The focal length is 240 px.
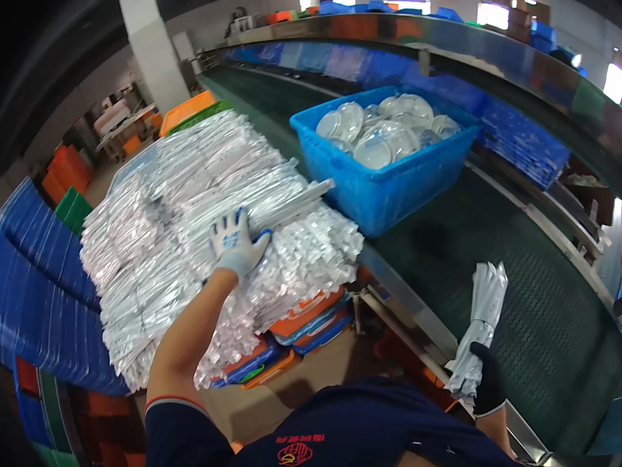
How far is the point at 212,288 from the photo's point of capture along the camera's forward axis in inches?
15.28

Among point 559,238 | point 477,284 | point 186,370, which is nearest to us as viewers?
point 186,370

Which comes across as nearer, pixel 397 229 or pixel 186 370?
pixel 186 370

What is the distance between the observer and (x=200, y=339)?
33.0 cm

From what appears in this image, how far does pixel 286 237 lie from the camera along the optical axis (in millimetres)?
526

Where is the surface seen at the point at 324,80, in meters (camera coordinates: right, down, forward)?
(0.087, -1.405, 1.862)

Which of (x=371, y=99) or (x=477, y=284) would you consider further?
(x=371, y=99)

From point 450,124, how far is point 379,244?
1.522 feet

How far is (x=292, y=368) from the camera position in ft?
4.231

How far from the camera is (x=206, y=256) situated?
502 mm

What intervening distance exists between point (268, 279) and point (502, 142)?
945 millimetres

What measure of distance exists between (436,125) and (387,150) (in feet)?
0.853

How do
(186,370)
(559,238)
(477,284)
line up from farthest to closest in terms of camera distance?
(559,238) → (477,284) → (186,370)

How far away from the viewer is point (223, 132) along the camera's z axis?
0.658 metres

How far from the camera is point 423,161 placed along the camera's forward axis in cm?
51.7

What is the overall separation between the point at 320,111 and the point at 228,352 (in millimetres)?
751

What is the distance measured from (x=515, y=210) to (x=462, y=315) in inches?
21.44

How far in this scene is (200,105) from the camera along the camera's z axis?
1201mm

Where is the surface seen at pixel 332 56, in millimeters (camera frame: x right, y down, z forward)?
(103, -1205, 1292)

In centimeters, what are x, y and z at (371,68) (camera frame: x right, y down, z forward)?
(32.0, -98.1, 112.8)

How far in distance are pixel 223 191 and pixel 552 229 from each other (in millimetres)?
1152

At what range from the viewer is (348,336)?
1312 mm
